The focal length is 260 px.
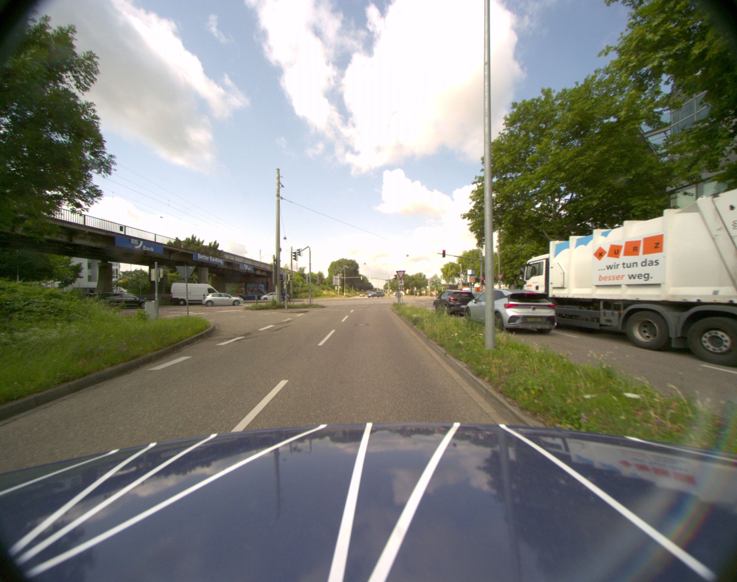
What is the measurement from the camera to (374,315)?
57.6 feet

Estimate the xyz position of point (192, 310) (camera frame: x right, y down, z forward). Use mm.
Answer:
(-15993, 1489, 23273)

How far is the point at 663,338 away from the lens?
24.5ft

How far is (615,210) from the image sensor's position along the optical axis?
1868 cm

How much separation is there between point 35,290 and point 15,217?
7333 mm

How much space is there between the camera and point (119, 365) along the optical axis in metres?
5.65

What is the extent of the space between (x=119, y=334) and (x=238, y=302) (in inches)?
862

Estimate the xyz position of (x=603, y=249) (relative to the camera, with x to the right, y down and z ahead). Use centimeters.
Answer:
(696, -133, 771)

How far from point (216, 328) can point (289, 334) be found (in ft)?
16.0

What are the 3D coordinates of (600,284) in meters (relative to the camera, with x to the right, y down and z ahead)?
(6.92, -0.27, 7.76)

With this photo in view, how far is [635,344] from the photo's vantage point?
8063 millimetres

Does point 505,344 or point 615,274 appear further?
point 615,274

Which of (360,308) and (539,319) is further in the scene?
(360,308)

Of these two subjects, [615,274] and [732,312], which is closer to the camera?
[732,312]

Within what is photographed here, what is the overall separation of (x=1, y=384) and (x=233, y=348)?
432 centimetres

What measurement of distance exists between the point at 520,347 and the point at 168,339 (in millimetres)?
9455

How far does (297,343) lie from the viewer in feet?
28.6

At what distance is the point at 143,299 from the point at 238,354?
2448 centimetres

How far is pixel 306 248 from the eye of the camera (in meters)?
28.0

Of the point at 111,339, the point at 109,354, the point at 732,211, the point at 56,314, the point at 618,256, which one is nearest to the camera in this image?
the point at 732,211

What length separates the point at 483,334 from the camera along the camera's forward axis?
7016 mm

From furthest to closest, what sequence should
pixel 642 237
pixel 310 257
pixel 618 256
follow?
1. pixel 310 257
2. pixel 618 256
3. pixel 642 237

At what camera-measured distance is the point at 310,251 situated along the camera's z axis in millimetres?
26347
